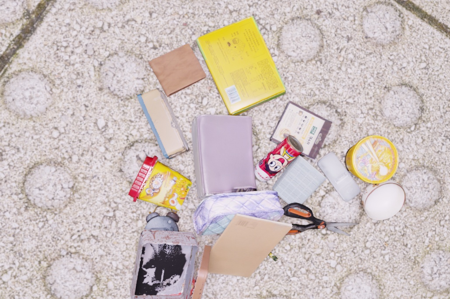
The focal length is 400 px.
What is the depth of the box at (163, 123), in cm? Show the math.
Opposite edges: (149, 91), (177, 154)
True size ≈ 17.2 cm
Size in the image = sqrt((177 - 149)^2 + (154 - 91)^2) = 69 px
Depth = focal length * true size / size in the image = 400 * 17.2 / 69 = 99.7 cm
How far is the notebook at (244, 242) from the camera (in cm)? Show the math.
Opposite edges: (208, 272), (291, 225)
True size ≈ 22.6 cm
Size in the image = sqrt((291 - 208)^2 + (272 - 225)^2) = 95 px
Depth = focal length * true size / size in the image = 400 * 22.6 / 95 = 95.2 cm
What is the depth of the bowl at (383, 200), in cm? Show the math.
Opposite edges: (362, 200), (405, 200)
True size ≈ 11.2 cm
Size in the image = 405 - 362 = 43 px
Depth = focal length * true size / size in the image = 400 * 11.2 / 43 = 104.2 cm
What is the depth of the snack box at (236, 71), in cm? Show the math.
Opposite edges: (224, 27), (258, 104)
True size ≈ 21.7 cm
Size in the image = sqrt((258 - 224)^2 + (104 - 27)^2) = 84 px
Depth = focal length * true size / size in the image = 400 * 21.7 / 84 = 103.3 cm
